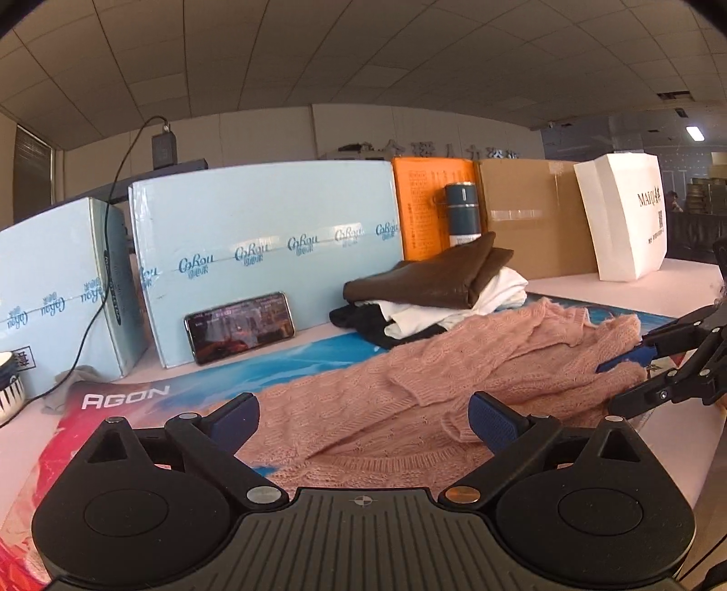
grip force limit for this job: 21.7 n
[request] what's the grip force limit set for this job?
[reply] the grip force limit is 21.7 n.
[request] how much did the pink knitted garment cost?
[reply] i can't tell, since nothing in the photo shows its price.
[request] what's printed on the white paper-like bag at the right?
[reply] it has dark lettering with a small square code below it.
[request] Of the printed mat located at column 113, row 400 and the phone located at column 241, row 325, which sits deeper in the scene?
[reply] phone
[request] Check if the blue flask located at column 461, row 209 is closer to camera than the surface at column 403, row 142.
[reply] Yep.
[request] Work out how far the surface at column 521, row 328 is from the camera's viewpoint. (in mm) Leave out the unit.
[reply] 354
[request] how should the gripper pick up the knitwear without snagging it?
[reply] pinch a thick fold gently and lift slowly so the knit doesn't catch or stretch.
